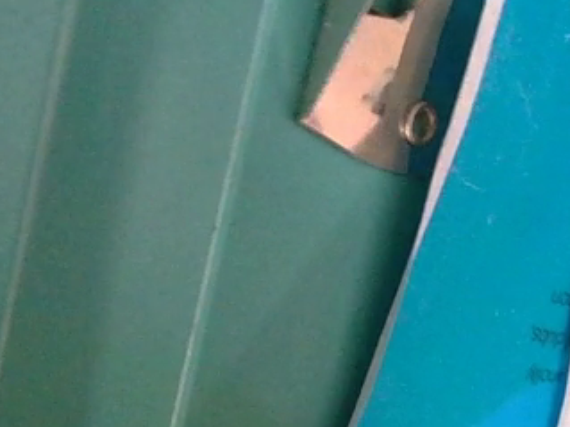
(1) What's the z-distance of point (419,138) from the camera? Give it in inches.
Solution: approx. 3.2 inches
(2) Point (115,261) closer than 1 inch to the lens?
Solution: nope
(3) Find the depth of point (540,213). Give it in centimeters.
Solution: approx. 10.1 centimeters
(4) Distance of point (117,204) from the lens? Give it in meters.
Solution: approx. 0.061 meters
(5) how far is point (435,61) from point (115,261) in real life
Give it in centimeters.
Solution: approx. 4.2 centimeters
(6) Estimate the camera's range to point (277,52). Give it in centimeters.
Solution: approx. 6.9 centimeters
